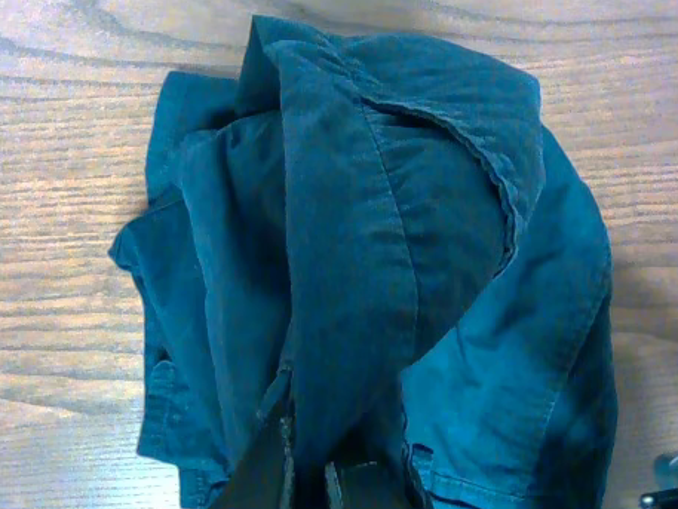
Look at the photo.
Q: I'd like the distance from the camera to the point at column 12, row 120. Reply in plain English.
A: The distance from the camera to the point at column 12, row 120 is 0.278m.
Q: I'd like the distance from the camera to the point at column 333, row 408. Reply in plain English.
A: The distance from the camera to the point at column 333, row 408 is 0.083m.
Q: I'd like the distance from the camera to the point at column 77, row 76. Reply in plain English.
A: The distance from the camera to the point at column 77, row 76 is 0.284m.
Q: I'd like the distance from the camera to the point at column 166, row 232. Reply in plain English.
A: The distance from the camera to the point at column 166, row 232 is 0.266m.
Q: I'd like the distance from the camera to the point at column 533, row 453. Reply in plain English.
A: The distance from the camera to the point at column 533, row 453 is 0.283m.
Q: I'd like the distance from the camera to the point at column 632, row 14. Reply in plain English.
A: The distance from the camera to the point at column 632, row 14 is 0.319m.
